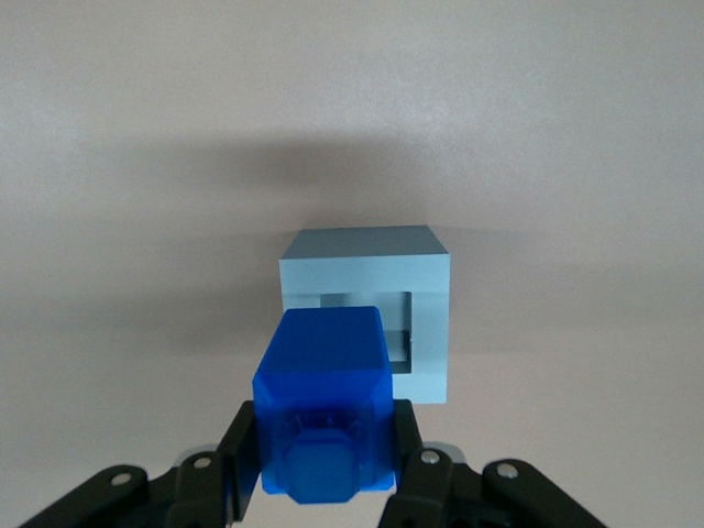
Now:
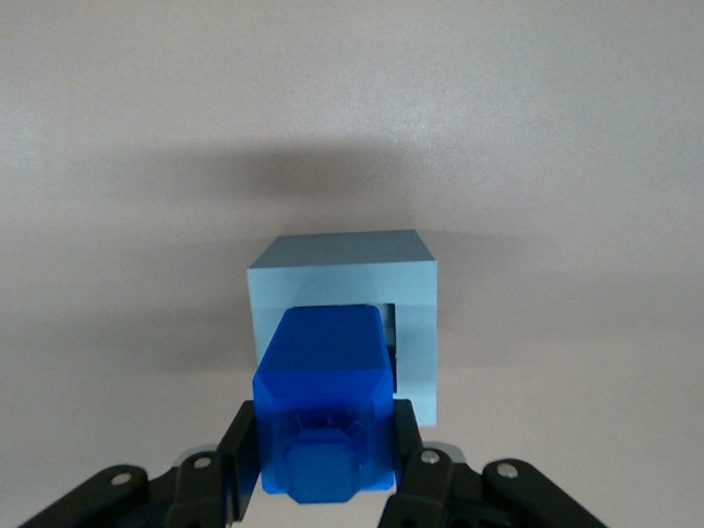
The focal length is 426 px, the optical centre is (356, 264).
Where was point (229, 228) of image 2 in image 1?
[255, 221]
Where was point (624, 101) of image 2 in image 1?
[623, 109]
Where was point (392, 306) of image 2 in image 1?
[408, 294]
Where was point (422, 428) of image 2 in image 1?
[430, 413]
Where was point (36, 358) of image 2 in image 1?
[74, 339]
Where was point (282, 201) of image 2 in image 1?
[304, 198]
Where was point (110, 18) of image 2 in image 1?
[150, 26]
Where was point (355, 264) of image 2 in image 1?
[376, 256]
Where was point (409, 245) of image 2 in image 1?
[423, 240]
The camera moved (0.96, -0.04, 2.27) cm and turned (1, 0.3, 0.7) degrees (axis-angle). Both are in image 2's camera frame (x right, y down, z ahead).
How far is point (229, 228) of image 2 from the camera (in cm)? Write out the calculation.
Same point in image 1: (255, 221)
Lens distortion: small
Corrected for the turn = (255, 221) rotated by (-1, -0.3, -0.7) degrees = (252, 230)
Shift in x = 252 - 229 = 23 px
Pixels from centre = 252 - 356 = -104 px
Depth = (focal length * move right - pixels from centre * move ahead) / shift = (426 * 0.96 - (-104) * 2.27) / 23 = (408.96 - (-236.08)) / 23 = 645.04 / 23 = 28.0 cm
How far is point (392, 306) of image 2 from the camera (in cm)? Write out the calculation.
Same point in image 1: (408, 294)
Lens distortion: small
Corrected for the turn = (408, 294) rotated by (-1, -0.3, -0.7) degrees = (406, 301)
Shift in x = 406 - 392 = 14 px
Pixels from centre = 406 - 356 = 50 px
Depth = (focal length * move right - pixels from centre * move ahead) / shift = (426 * 0.96 - 50 * 2.27) / 14 = (408.96 - 113.5) / 14 = 295.46 / 14 = 21.1 cm
